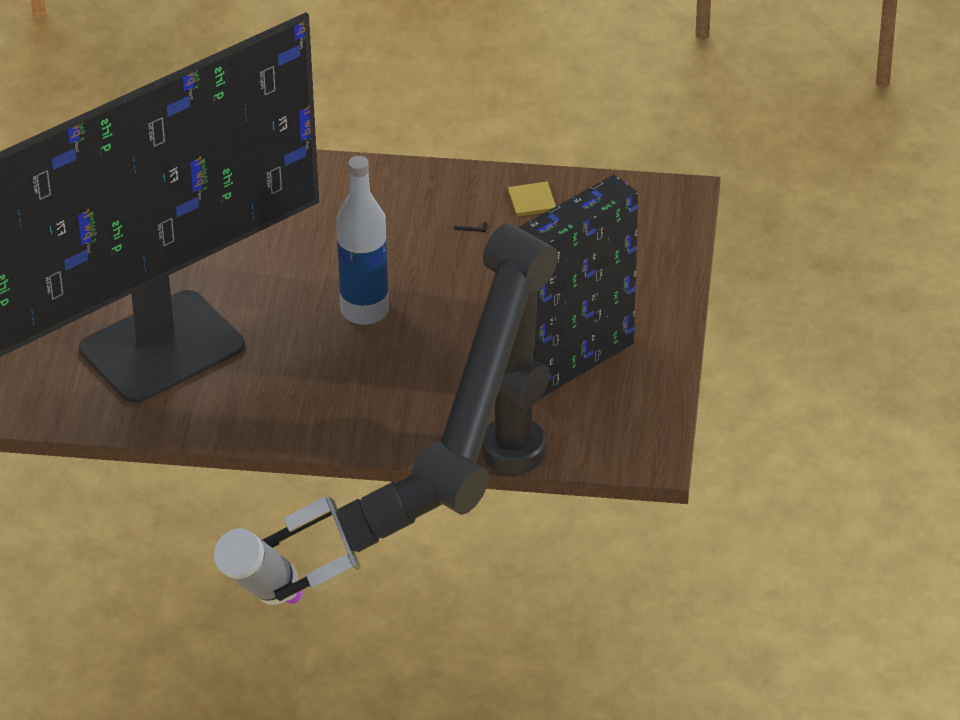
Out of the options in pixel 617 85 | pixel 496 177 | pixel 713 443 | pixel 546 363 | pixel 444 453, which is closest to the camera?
pixel 444 453

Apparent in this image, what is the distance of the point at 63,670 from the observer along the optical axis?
5883 mm

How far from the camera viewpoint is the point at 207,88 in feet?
17.169

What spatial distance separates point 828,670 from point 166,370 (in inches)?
48.82

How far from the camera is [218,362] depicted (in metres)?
5.476

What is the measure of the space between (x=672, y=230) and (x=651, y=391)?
37.3cm

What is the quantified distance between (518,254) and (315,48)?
211.4 centimetres

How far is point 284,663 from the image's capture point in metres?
5.889

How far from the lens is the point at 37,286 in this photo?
5.251m

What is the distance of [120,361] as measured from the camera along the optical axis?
5473mm

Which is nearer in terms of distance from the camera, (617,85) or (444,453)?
(444,453)

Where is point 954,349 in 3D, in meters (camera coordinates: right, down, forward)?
(0.859, -0.019, 6.418)

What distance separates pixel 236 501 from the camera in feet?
20.210

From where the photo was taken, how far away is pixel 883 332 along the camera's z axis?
645.2 centimetres

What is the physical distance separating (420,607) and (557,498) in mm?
345

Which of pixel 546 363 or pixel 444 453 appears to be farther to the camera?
pixel 546 363

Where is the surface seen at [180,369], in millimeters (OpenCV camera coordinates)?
(-461, 15, 5458)
